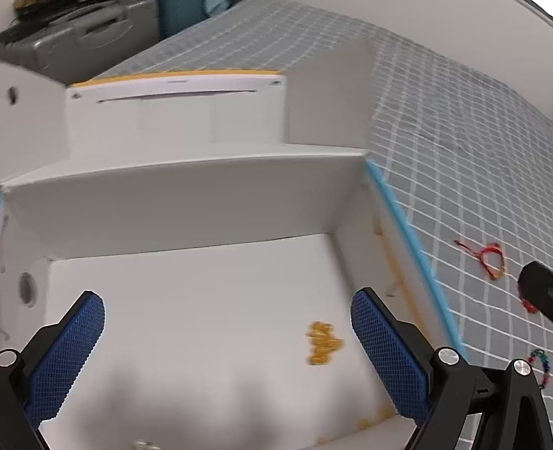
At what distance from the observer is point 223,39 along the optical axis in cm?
74.7

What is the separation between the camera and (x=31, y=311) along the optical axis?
208mm

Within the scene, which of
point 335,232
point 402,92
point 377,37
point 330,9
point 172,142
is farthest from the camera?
point 330,9

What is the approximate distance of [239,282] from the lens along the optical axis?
30.3cm

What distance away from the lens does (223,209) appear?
0.278 metres

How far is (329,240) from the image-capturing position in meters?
0.354

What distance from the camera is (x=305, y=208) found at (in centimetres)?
30.9

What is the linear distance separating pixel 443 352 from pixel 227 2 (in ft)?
4.101

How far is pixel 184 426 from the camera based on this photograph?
21.0cm

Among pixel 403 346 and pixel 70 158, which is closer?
pixel 403 346

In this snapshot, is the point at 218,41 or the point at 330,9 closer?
the point at 218,41

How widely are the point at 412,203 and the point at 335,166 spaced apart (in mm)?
228

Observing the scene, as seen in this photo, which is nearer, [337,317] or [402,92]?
[337,317]

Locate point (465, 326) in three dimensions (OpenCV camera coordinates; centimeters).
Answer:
(23.5, 12.3, 31.0)

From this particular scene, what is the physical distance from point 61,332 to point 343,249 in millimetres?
297

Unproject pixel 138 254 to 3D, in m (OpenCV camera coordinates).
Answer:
(-0.142, 0.032, 0.297)

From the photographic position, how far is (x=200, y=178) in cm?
24.0

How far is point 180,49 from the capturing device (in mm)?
673

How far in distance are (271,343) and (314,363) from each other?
0.046 meters

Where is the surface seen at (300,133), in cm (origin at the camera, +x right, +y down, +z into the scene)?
(3.6, -12.9, 42.4)

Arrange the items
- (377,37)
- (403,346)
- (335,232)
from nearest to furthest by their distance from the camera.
(403,346), (335,232), (377,37)

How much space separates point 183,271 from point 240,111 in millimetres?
264

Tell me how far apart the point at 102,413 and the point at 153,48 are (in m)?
0.807
